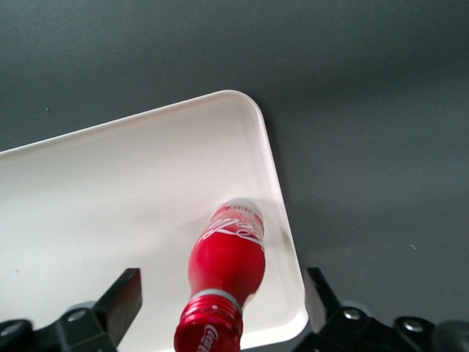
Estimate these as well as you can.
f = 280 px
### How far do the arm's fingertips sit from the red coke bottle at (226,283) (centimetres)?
1.3

